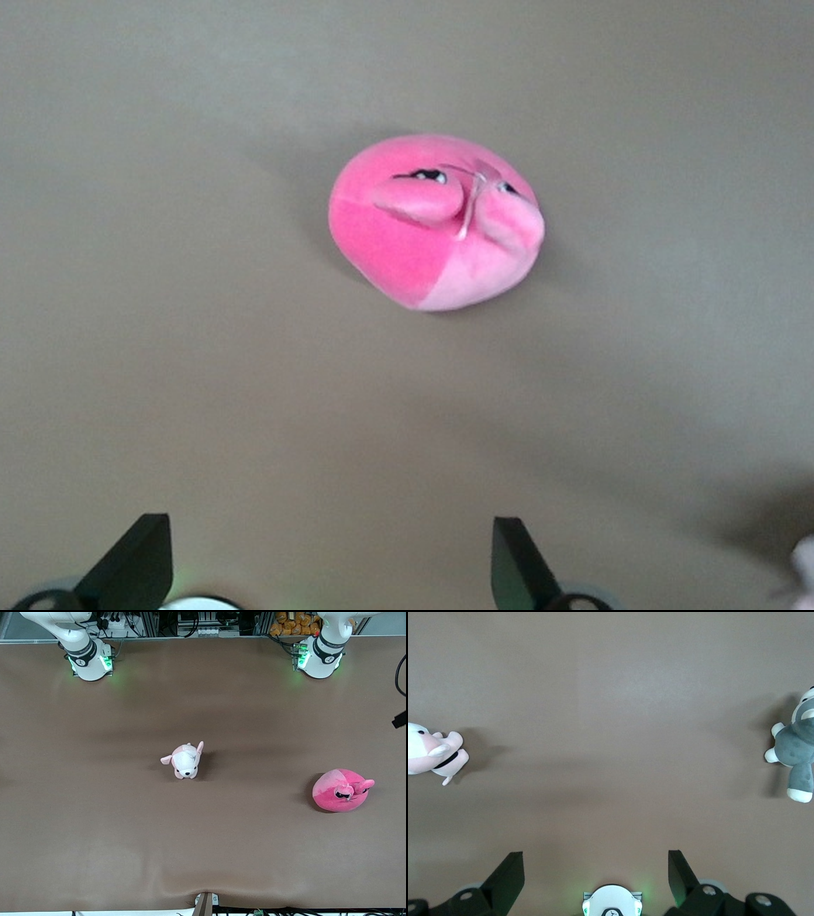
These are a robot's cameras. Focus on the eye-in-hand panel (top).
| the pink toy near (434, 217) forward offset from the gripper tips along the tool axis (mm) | 247 |
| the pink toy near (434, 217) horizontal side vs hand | right |
